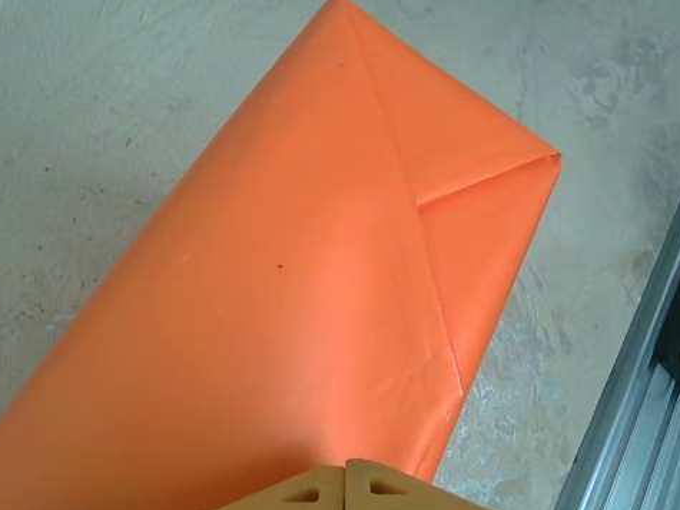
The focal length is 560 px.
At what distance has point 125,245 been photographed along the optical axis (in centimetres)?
23.3

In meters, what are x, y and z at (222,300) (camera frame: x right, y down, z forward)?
(-0.019, 0.007, 0.091)

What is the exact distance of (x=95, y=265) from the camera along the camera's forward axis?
8.89 inches

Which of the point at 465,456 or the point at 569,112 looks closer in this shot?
the point at 465,456

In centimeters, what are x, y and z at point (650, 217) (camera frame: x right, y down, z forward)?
(23.2, -2.8, 41.6)

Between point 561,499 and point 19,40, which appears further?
point 561,499

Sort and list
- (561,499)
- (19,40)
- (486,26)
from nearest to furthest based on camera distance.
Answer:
1. (19,40)
2. (561,499)
3. (486,26)

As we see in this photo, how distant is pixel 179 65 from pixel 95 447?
0.730ft

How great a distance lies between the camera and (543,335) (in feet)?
1.104

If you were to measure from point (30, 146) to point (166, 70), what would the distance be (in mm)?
70

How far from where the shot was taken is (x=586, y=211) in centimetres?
38.2

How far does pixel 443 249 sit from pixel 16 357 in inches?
6.87

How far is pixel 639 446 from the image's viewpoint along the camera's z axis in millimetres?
354

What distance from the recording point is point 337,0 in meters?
0.121

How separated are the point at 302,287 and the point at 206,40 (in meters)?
0.216

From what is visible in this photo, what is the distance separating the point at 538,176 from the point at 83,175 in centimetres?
18.5

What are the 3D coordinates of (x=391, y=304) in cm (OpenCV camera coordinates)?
(0.9, 0.9, 10.3)

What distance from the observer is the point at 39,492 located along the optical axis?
75 mm

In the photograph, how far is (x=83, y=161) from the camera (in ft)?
0.766

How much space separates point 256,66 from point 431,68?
0.588ft

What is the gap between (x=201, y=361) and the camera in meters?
0.087

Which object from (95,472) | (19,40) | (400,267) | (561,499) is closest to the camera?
(95,472)

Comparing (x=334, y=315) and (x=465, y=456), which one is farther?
(x=465, y=456)
